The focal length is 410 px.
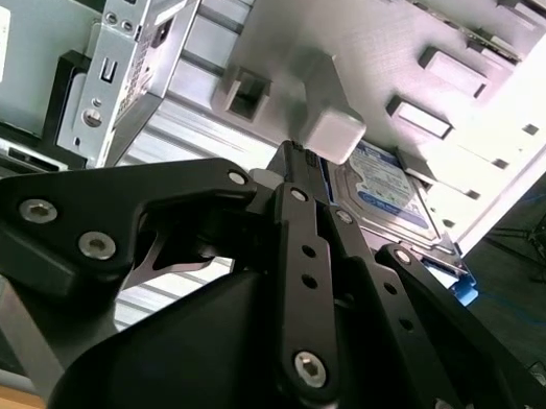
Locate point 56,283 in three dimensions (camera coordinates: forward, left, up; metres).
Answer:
(0.069, 0.036, -0.013)

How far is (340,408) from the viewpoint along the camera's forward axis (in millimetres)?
66

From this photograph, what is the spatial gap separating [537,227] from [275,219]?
151.2 centimetres

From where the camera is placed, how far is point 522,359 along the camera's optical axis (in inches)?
72.01

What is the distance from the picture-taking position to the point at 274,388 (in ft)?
0.20

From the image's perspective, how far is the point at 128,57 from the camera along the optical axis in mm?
180

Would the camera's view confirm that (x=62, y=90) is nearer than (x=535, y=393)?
No

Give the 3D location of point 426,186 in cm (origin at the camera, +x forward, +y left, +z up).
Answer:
(36.5, -13.5, 1.6)

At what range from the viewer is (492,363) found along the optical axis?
0.303ft

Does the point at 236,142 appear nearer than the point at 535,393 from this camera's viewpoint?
No

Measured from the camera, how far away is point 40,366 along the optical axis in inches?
2.66

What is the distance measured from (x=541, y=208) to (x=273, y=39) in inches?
53.69

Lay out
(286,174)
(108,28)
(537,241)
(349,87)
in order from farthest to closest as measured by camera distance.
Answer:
(537,241) > (349,87) > (108,28) > (286,174)

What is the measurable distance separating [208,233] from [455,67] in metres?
0.30

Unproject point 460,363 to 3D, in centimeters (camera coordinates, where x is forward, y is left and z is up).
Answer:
(9.8, -4.4, -3.7)

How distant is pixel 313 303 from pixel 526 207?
1.53 m

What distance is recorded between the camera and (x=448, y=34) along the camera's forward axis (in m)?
0.33

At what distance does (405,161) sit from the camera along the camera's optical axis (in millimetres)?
367

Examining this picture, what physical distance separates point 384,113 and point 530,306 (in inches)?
63.89

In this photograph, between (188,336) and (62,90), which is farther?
(62,90)

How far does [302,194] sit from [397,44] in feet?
0.85

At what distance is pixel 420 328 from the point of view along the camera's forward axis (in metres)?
0.09

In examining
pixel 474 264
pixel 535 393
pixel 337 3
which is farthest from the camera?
pixel 474 264
